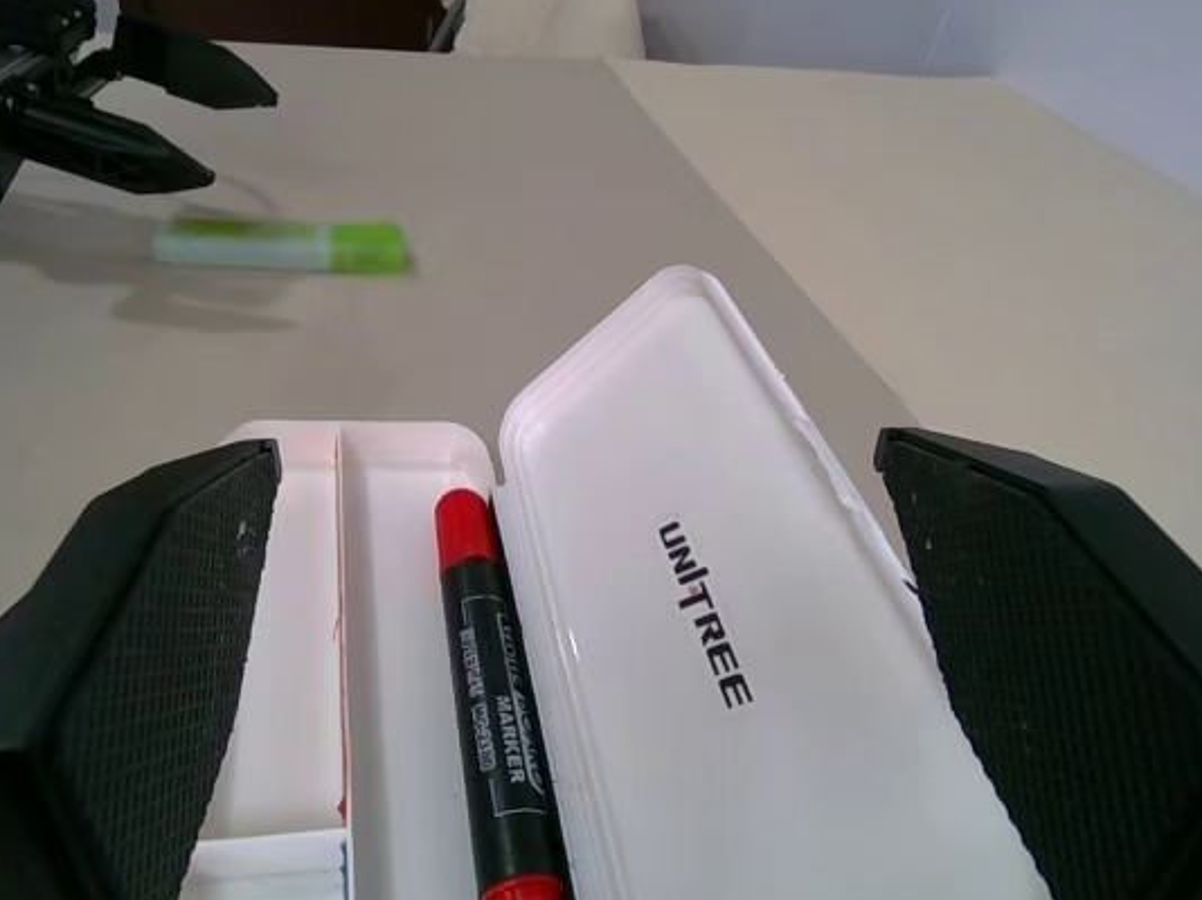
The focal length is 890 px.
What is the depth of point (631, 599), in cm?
23.0
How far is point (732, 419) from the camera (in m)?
0.24
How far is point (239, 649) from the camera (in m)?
0.09
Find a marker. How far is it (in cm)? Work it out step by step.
Position in the image: (500, 739)
Edge pixels: (458, 716), (531, 704)
Apparent span = sqrt((531 - 458)**2 + (716 - 704)**2) = 74 px
Real span ~ 1.9 cm
Distance from the camera = focal length * real span / apparent span = 890 * 1.9 / 74 = 22.9 cm
